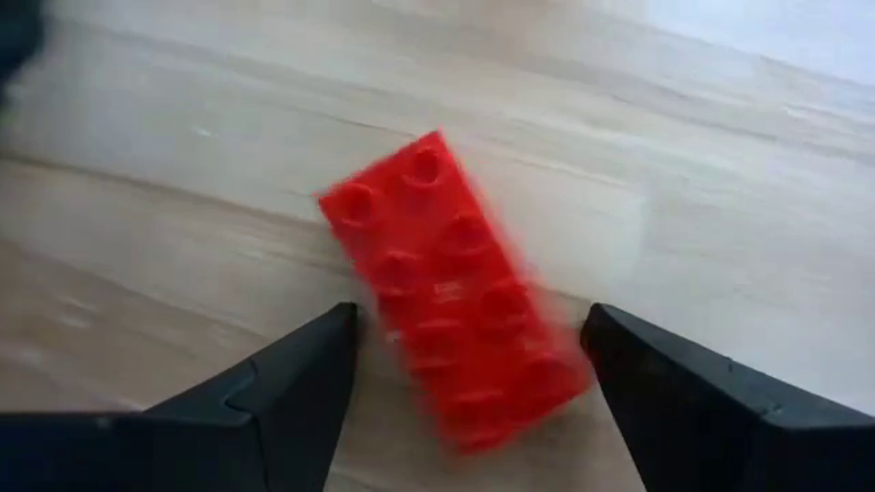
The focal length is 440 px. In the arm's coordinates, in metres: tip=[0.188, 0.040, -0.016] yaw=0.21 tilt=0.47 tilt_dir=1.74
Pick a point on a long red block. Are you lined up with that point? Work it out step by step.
Long red block: at (458, 325)
Going straight down, the gripper lands at: (481, 327)
Offset right in the image ≈ -0.007 m
Offset up in the image ≈ 0.001 m
Image right, in the arm's axes = (cos(yaw), sin(yaw)) = (cos(0.21), sin(0.21)) = (0.978, 0.208)
Image up, in the arm's axes = (-sin(yaw), cos(yaw)) = (-0.208, 0.978)
Move = offset right × image right + offset up × image up = -0.007 × (0.978, 0.208) + 0.001 × (-0.208, 0.978) = (-0.007, 0.000) m
Target = tip + move = (0.188, 0.040) + (-0.007, 0.000) = (0.181, 0.040) m
Distance to move = √((-0.007)² + 0.000²) = 0.007 m
Lined up (within 0.02 m)? 0.007 < 0.02, so yes
